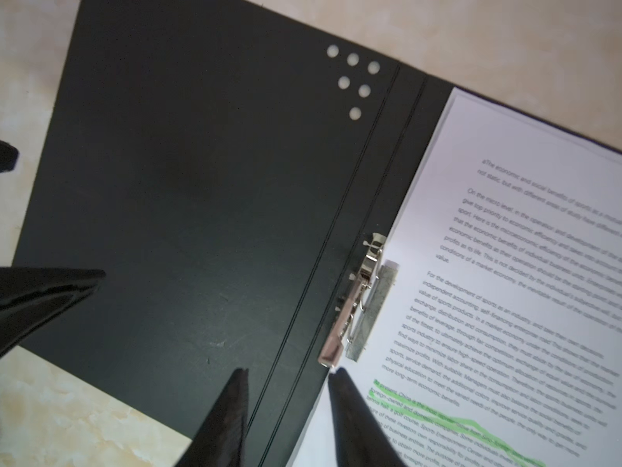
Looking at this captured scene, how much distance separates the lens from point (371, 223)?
0.190 m

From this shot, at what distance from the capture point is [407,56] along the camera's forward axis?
18.2cm

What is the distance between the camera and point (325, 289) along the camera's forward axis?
193 mm

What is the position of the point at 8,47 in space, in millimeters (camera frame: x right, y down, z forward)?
(-238, -137, 184)

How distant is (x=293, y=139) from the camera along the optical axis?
186 mm

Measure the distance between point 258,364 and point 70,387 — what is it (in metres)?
0.168

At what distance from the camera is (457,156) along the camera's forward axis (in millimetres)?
184

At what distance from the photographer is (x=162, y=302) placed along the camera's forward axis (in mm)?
196

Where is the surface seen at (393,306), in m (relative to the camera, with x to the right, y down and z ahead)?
(0.058, 0.048, 0.192)

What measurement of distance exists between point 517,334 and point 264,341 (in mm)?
177

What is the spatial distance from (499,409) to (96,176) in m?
0.341

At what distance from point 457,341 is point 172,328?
212 millimetres

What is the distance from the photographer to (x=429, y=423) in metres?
0.199

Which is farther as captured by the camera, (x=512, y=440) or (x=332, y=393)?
(x=512, y=440)

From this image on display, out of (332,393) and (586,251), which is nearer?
(332,393)

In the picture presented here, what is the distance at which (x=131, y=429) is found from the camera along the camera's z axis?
0.207 metres

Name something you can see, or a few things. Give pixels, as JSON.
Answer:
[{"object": "metal clip", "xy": [355, 304]}]
